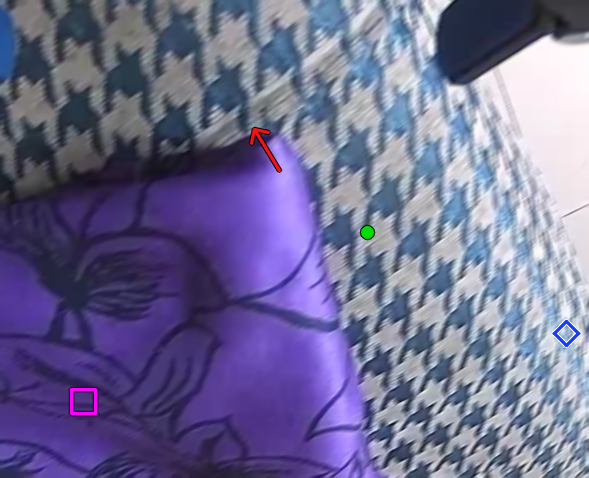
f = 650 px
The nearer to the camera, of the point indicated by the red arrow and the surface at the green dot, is the point indicated by the red arrow.
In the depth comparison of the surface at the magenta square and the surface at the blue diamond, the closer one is the surface at the magenta square.
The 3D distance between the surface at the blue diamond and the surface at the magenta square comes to 25 cm.
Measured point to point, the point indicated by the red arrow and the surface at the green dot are 6 cm apart.
